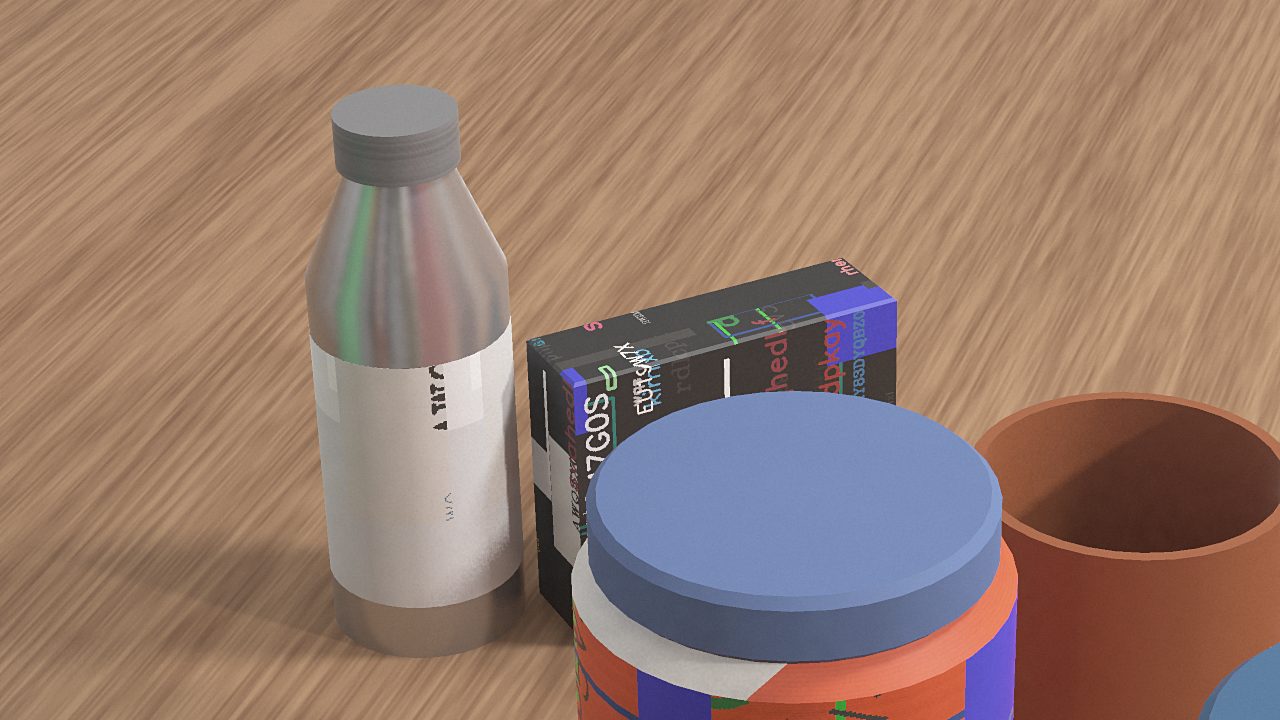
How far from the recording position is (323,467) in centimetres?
78.2

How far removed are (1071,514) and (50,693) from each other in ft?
0.836

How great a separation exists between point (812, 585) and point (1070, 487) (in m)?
0.179

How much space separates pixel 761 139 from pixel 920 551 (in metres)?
0.476

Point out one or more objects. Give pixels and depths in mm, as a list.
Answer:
- bottle (414, 386): 752 mm

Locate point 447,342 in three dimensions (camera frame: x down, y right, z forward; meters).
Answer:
(-0.004, -0.046, 0.749)

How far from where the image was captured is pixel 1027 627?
2.282 feet

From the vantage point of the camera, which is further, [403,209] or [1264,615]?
[403,209]

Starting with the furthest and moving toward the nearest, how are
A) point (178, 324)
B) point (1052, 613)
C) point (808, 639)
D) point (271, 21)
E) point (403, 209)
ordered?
1. point (271, 21)
2. point (178, 324)
3. point (403, 209)
4. point (1052, 613)
5. point (808, 639)

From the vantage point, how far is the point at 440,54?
3.691ft

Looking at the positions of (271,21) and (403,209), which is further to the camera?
(271,21)

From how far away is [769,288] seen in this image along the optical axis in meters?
0.796

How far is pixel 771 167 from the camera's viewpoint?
1.035 m

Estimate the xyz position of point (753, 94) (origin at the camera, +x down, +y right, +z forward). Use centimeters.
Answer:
(-9.2, 3.9, 108.6)

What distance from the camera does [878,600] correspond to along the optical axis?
1.904 ft

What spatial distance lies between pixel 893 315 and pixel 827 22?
1.201 ft

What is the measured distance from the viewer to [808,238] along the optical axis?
0.988 metres

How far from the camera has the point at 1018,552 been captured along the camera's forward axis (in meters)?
0.689
